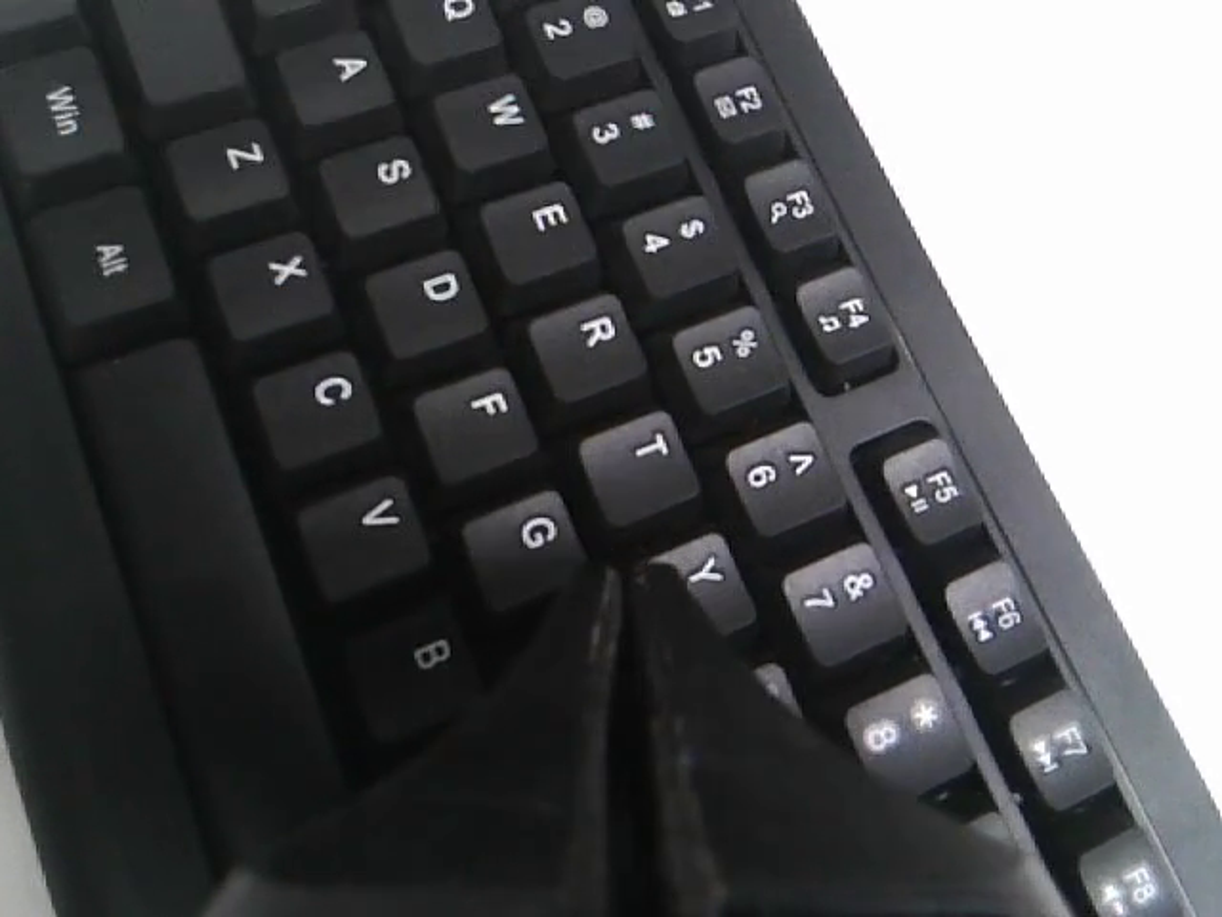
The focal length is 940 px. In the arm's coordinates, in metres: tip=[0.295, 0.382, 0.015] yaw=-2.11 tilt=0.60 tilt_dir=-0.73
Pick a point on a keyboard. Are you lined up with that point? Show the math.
Keyboard: at (417, 306)
Going straight down, the gripper lands at: (619, 683)
Gap right in the image: about -0.029 m
Gap up in the image: about 0.050 m
Image right, in the arm's axes = (cos(yaw), sin(yaw)) = (cos(-2.11), sin(-2.11)) = (-0.513, -0.858)
Image up, in the arm's axes = (-sin(yaw), cos(yaw)) = (0.858, -0.513)
Move = gap right * image right + gap up * image up = -0.029 * (-0.513, -0.858) + 0.050 * (0.858, -0.513) = (0.058, -0.001) m
New position = tip + move = (0.295, 0.382) + (0.058, -0.001) = (0.353, 0.381) m
Distance to move = sqrt(0.058^2 + (-0.001)^2) = 0.058 m
Lined up (within 0.02 m)? 0.058 >= 0.02, so no
